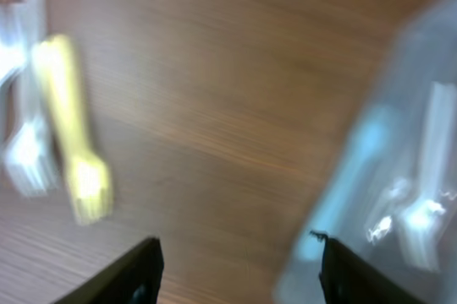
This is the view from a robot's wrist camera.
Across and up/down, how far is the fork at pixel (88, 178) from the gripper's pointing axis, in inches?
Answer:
The alignment correction needed for the fork at pixel (88, 178) in the tool frame is 5.3 inches left and 2.0 inches down.
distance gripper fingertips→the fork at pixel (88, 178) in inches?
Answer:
The straight-line distance between the gripper tips and the fork at pixel (88, 178) is 7.7 inches.
